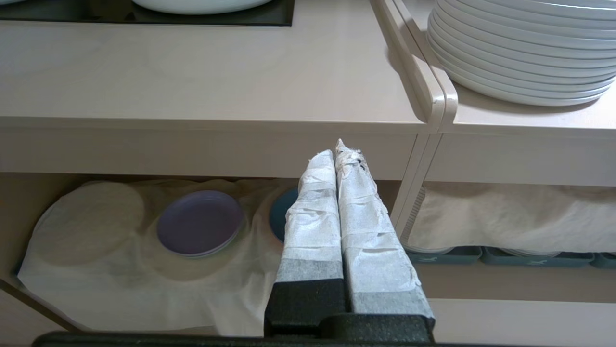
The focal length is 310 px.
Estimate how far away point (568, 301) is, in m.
0.69
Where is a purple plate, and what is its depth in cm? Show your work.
Location: (200, 222)
Edges: (164, 247), (235, 200)
Size in the image = √((235 - 164)² + (247 - 200)²) = 85 px
Actual size ≈ 18.5 cm
Distance = focal length × actual size / size in the image = 310 × 18.5 / 85 = 67.5 cm
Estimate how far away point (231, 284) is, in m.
0.65
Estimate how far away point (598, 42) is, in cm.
30.9
